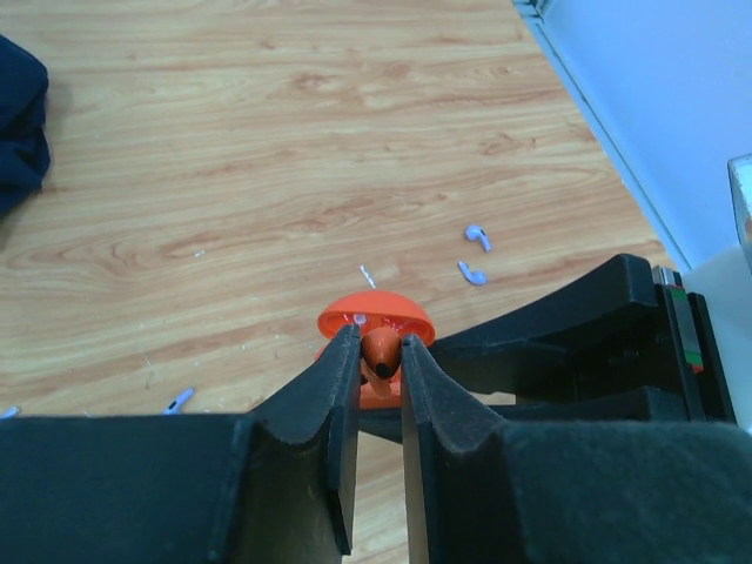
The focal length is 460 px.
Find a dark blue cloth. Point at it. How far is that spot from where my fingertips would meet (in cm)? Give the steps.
Where the fingertips would meet: at (380, 343), depth ~ 14.9 cm
Dark blue cloth: at (25, 153), depth ~ 39.1 cm
Ahead = object depth - fingertip depth = 39.1 - 14.9 = 24.2 cm
Right of the fingertips ~ -30.8 cm
Down from the fingertips ~ -13.3 cm
Straight-line distance = sqrt(ahead**2 + right**2 + down**2) = sqrt(24.2**2 + (-30.8)**2 + (-13.3)**2) = 41.4 cm
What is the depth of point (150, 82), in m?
0.485
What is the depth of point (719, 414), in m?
0.131
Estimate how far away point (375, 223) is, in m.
0.475
